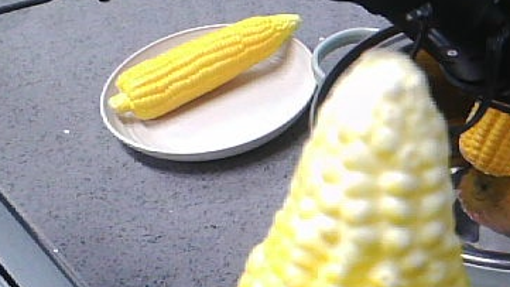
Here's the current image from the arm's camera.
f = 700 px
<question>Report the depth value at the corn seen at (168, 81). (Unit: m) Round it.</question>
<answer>approx. 0.62 m</answer>
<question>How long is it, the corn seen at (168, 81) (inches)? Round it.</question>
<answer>approx. 7 in</answer>
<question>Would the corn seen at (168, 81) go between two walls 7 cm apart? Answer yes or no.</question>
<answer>yes</answer>
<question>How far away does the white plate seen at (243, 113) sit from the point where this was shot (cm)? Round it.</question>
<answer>approx. 64 cm</answer>
